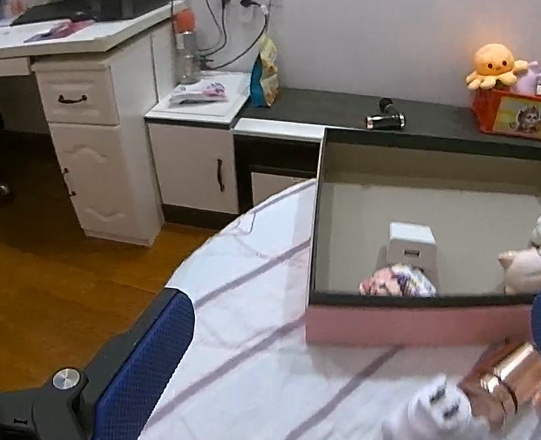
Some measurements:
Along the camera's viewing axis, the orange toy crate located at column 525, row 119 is 112.7 cm out.
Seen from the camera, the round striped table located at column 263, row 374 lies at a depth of 27.8 cm.
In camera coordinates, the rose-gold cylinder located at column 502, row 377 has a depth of 21.6 cm.
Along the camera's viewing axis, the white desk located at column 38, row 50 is 100.5 cm out.
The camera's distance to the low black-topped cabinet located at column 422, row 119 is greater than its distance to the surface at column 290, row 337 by 96.7 cm.
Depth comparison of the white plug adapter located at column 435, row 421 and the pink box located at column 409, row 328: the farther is the pink box.
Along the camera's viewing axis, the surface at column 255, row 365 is 28.3 cm out.
